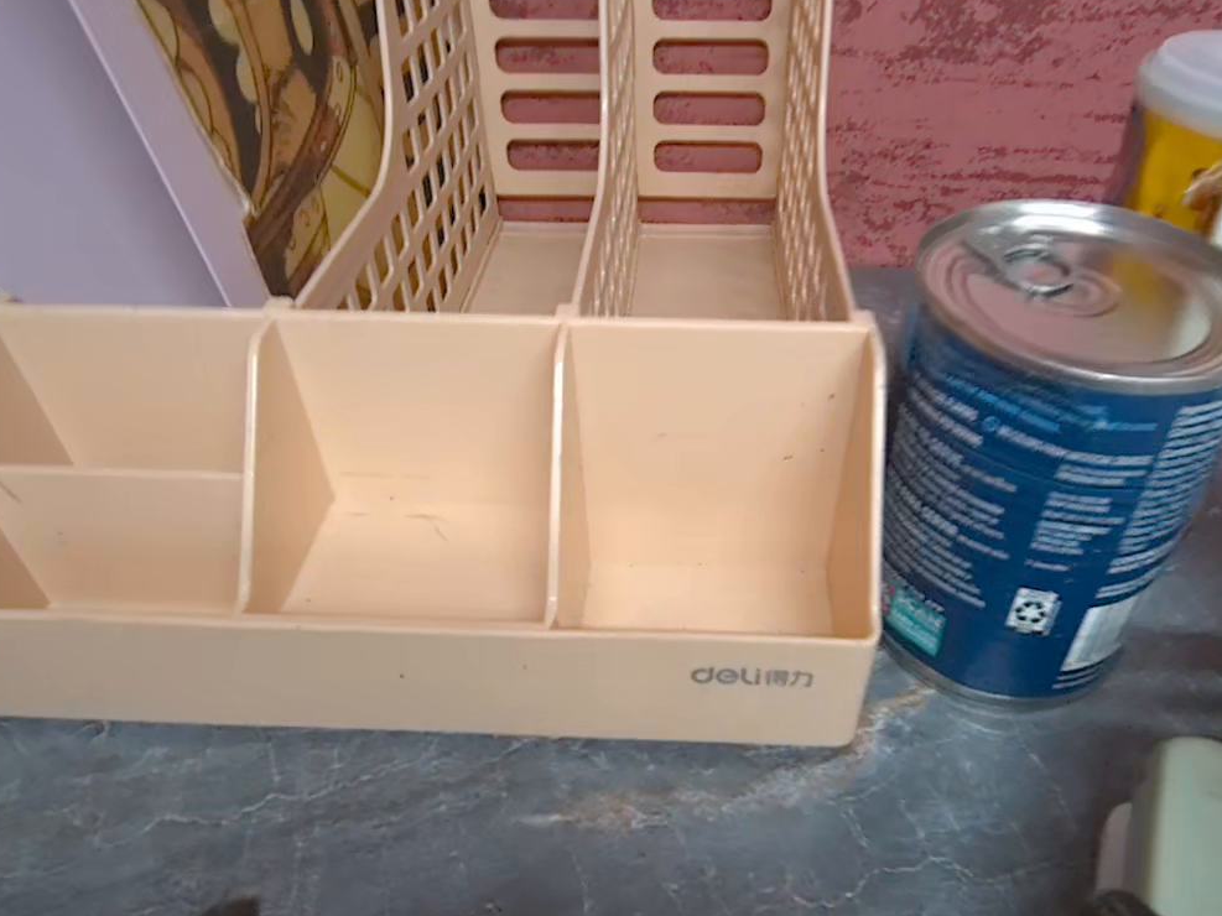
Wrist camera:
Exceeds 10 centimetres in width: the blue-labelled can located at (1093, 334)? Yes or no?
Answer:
no
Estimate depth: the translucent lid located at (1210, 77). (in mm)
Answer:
about 218 millimetres
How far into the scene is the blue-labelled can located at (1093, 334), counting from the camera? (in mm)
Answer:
about 196 millimetres
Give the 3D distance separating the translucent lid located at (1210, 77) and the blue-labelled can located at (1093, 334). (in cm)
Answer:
about 8.1 centimetres
